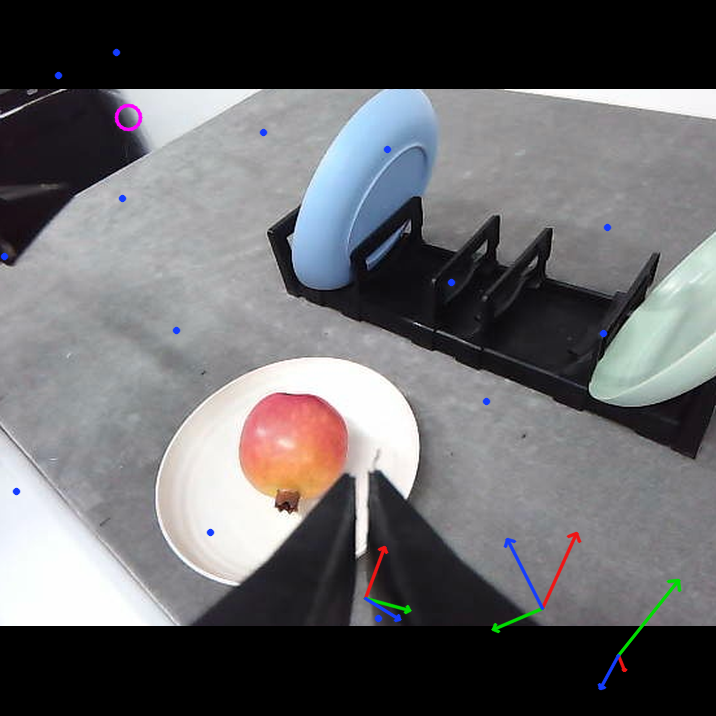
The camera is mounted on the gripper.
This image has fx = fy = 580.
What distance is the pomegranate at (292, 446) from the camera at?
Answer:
15.5 in.
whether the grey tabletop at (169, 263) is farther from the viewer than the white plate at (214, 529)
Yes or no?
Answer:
Yes.
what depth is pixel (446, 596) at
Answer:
3.1 in.
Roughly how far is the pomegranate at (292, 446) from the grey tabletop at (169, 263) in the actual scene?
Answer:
15.8 in.
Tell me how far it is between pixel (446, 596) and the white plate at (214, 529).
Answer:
14.9 in.
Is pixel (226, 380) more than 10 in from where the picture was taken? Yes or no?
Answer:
Yes.
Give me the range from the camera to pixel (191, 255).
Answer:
27.9 in.
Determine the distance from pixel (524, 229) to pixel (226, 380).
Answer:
13.7 in.
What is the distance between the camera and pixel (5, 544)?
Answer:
18.1 in.
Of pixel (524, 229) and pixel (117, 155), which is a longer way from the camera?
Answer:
Pixel (117, 155).
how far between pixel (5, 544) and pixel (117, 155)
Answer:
60.2 in.
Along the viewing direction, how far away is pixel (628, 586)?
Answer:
14.2 in.
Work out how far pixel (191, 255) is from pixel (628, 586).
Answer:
22.4 in.
